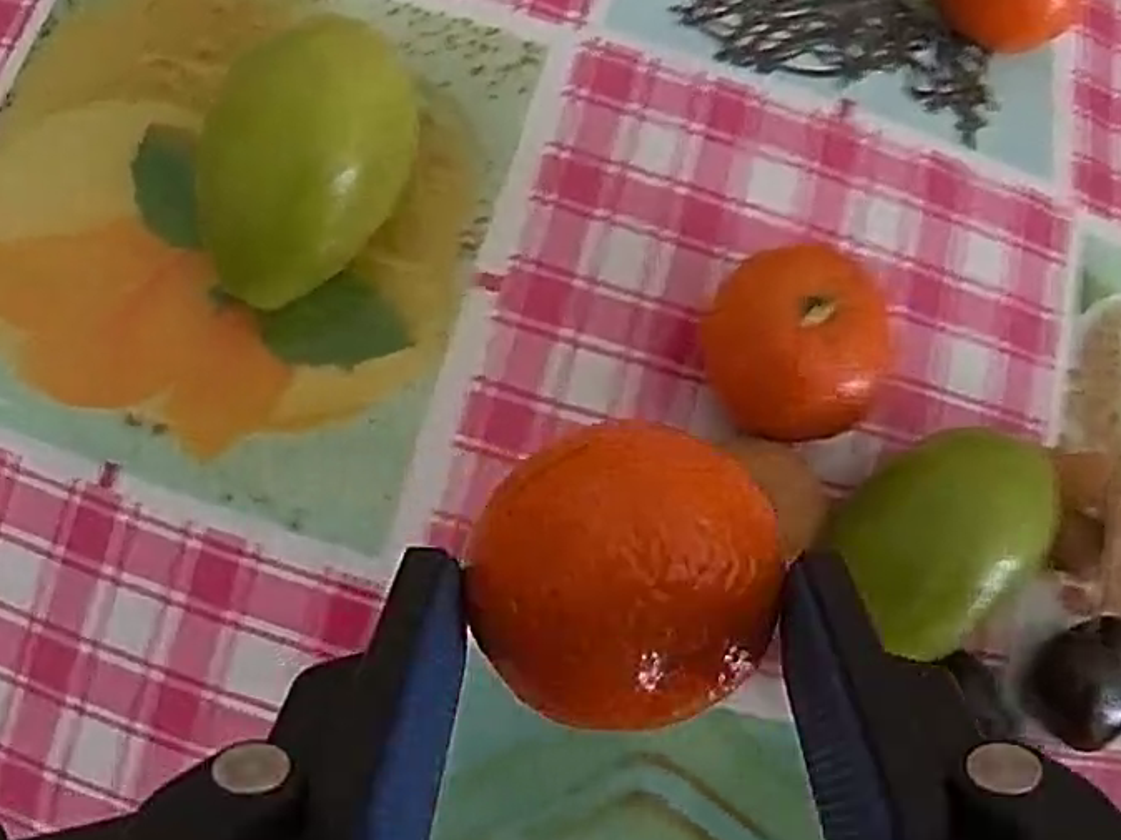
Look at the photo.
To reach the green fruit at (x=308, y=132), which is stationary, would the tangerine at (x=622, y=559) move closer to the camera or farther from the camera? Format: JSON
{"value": "farther"}
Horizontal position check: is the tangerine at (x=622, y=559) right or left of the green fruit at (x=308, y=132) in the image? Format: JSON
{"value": "right"}
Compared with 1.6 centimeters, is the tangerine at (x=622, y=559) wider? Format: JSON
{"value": true}
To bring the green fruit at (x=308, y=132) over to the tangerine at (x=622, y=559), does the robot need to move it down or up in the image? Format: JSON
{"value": "down"}
